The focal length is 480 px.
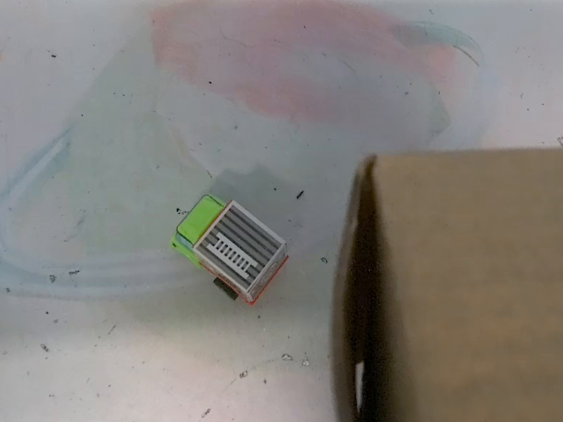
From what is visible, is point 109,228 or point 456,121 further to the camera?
point 456,121

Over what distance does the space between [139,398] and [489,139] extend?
0.221 meters

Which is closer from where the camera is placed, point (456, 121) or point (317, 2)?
point (456, 121)

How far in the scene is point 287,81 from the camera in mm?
275

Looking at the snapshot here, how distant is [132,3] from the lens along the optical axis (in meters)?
0.288

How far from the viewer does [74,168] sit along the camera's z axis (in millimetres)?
258

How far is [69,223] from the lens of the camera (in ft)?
0.819

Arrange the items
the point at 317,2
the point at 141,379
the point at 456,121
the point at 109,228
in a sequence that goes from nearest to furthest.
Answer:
the point at 141,379 → the point at 109,228 → the point at 456,121 → the point at 317,2

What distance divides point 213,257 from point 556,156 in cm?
15.8

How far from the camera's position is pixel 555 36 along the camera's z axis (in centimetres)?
28.9

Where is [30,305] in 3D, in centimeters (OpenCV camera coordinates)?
(-11.0, 4.2, 23.8)

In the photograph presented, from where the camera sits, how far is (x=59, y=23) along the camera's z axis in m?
0.283

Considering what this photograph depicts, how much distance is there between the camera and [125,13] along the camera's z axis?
0.286 m

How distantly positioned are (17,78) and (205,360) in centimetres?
16.1

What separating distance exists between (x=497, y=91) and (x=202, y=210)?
0.603ft

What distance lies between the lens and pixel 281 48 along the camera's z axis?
0.923 ft

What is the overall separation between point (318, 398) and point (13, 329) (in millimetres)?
139

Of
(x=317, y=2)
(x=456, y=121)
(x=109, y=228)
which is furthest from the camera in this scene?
(x=317, y=2)

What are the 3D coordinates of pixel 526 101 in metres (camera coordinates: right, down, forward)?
(0.147, -0.060, 0.275)

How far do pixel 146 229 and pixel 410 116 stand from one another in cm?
15.0

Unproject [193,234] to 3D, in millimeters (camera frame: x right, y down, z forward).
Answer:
(-35, 11, 214)

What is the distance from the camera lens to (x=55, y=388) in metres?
0.226
